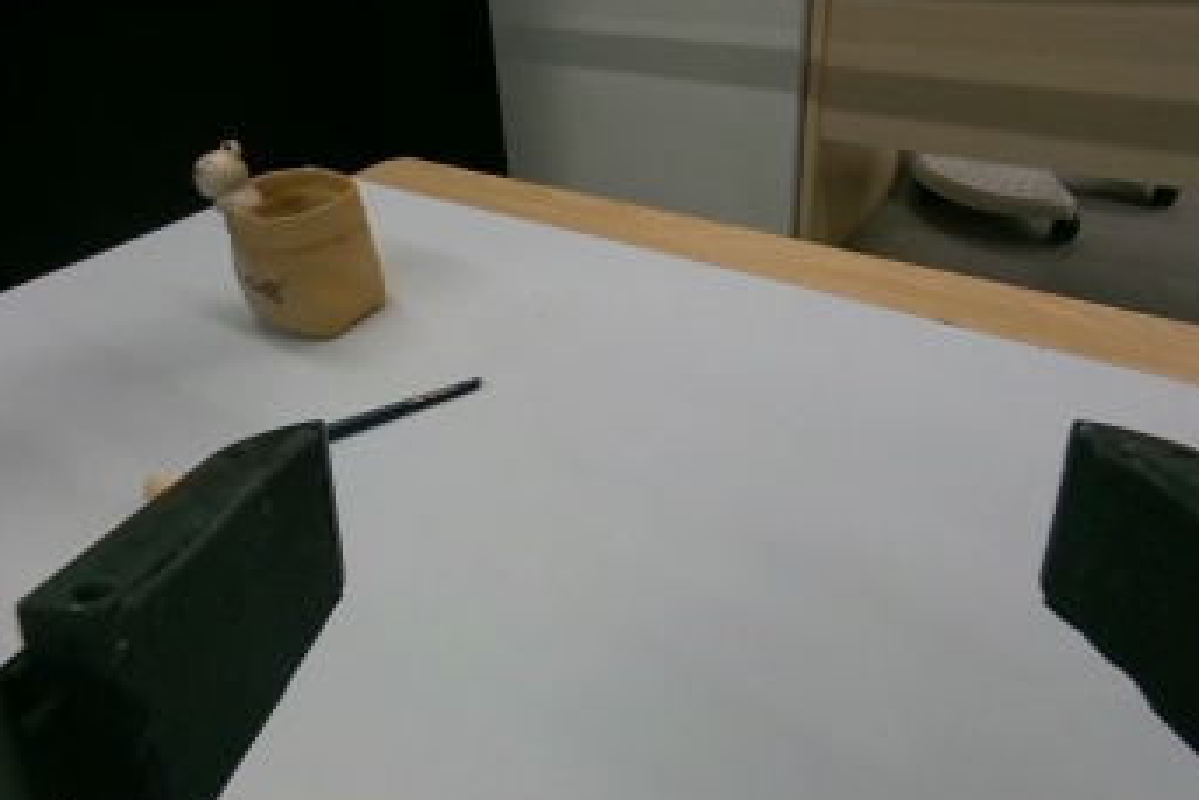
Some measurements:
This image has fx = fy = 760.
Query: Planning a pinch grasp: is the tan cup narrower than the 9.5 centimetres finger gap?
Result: Yes.
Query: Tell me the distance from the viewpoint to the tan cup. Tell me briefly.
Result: The estimated depth of the tan cup from the camera is 40.9 centimetres.
